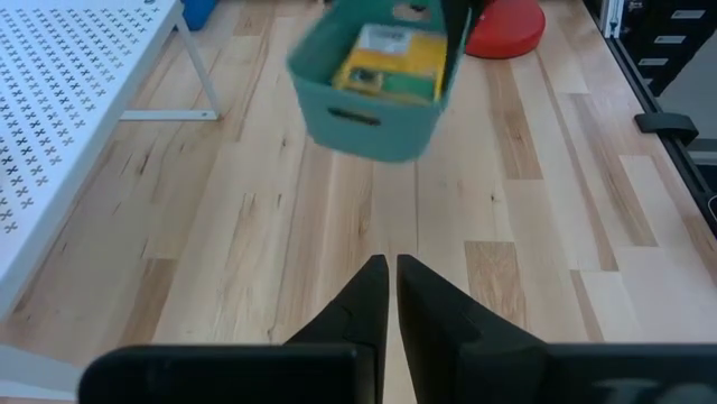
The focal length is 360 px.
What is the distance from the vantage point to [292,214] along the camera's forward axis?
0.362 metres

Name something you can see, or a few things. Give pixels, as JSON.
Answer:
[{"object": "bin", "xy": [375, 95]}]

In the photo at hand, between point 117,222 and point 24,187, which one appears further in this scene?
point 117,222

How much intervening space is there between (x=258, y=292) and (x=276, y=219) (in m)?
0.075

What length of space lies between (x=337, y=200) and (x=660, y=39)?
0.667 metres

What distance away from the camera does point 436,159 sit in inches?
15.61

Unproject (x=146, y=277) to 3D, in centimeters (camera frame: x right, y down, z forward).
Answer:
(-19.6, 6.5, 32.8)

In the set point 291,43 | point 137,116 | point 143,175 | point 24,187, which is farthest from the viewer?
point 291,43

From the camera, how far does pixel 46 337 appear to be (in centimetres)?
30.1

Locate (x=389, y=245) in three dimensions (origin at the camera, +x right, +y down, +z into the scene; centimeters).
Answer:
(2.7, 3.7, 34.0)

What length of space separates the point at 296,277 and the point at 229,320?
0.065 metres

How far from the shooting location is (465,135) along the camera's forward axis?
0.416m

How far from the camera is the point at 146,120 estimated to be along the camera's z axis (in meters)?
0.443

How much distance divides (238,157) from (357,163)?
0.443 feet

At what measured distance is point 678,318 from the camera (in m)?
0.296

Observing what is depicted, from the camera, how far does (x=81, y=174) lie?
0.754ft

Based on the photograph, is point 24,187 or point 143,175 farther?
point 143,175

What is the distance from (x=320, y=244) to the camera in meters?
0.342
